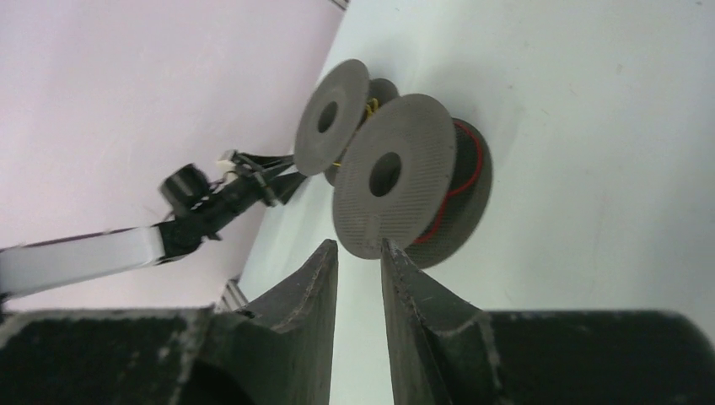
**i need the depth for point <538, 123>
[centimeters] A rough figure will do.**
approx. 36 cm

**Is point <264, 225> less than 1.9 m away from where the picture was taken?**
yes

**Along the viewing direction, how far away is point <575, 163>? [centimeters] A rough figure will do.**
approx. 32 cm

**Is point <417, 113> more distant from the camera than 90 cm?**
no

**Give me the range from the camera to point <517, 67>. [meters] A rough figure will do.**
approx. 0.40 m

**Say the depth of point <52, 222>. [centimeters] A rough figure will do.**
approx. 67 cm

